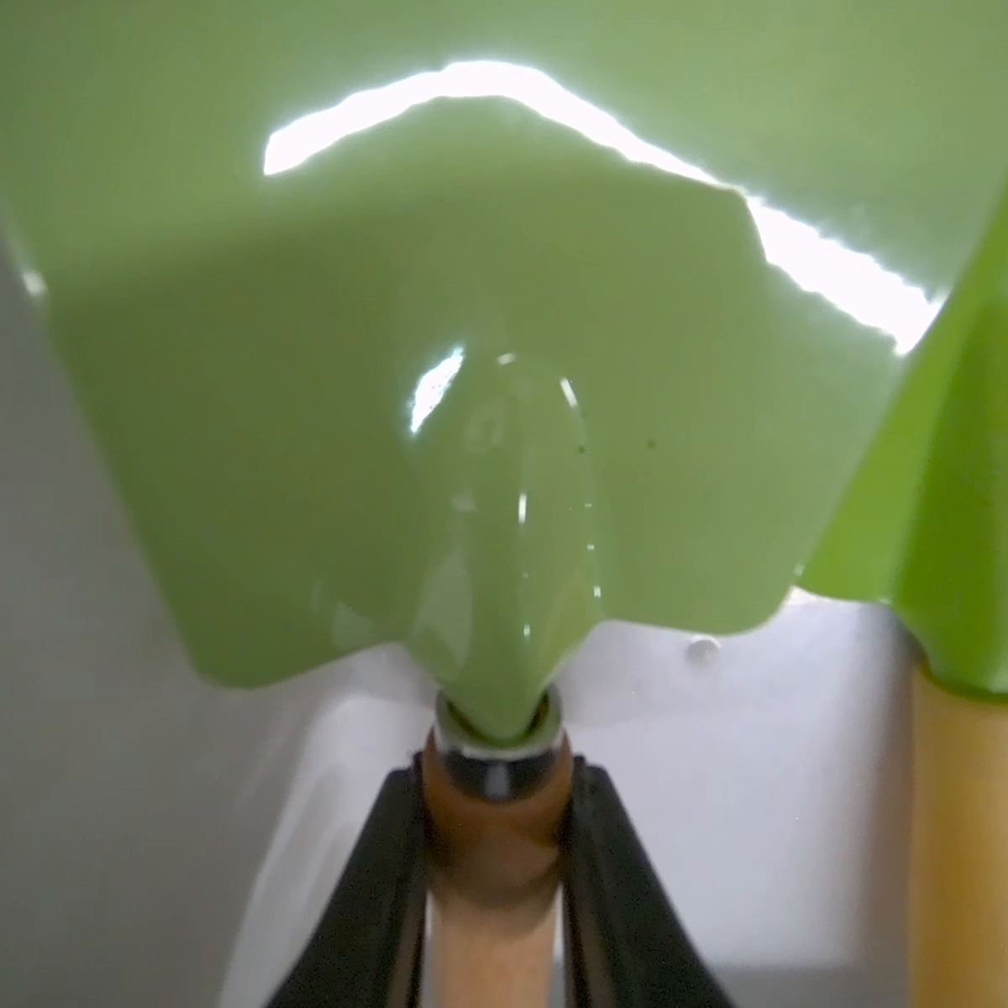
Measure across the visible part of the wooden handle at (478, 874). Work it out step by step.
Real span ≈ 1.8 cm
Edges: (431, 874), (559, 874)
Apparent span = 559 - 431 = 128 px
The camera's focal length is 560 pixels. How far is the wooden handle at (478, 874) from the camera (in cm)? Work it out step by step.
Depth = focal length × real span / apparent span = 560 × 1.8 / 128 = 7.9 cm
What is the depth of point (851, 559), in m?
0.07
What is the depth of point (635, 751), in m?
0.11
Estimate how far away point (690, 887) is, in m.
0.12
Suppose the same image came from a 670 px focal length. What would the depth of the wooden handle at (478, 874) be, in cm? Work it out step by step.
Depth = focal length × real span / apparent span = 670 × 1.8 / 128 = 9.4 cm
